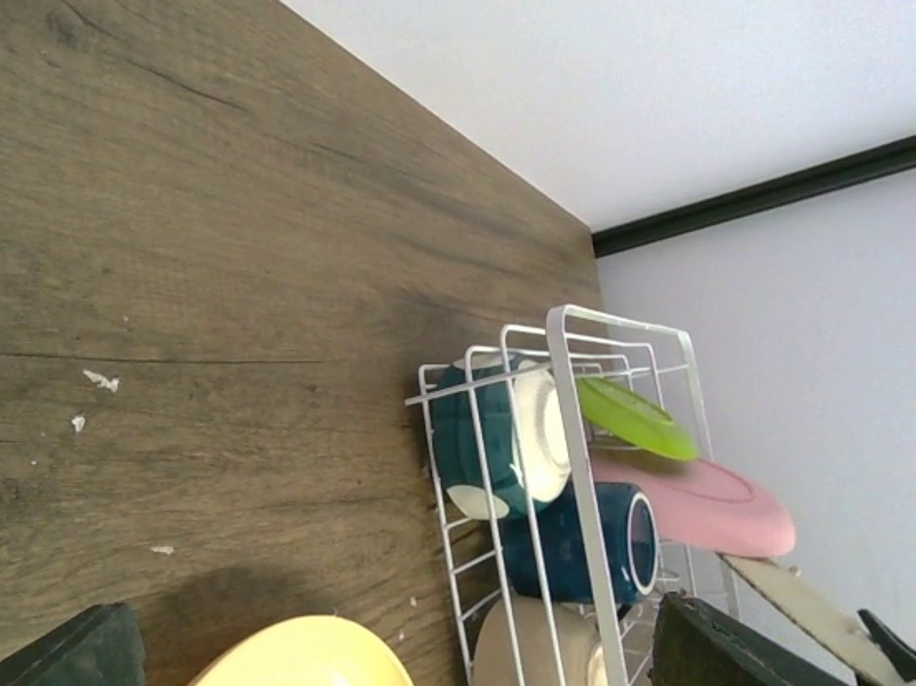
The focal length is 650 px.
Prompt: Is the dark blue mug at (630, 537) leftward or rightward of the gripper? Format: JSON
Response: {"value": "right"}

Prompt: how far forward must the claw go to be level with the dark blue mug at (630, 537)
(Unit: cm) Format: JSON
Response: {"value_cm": 27.9}

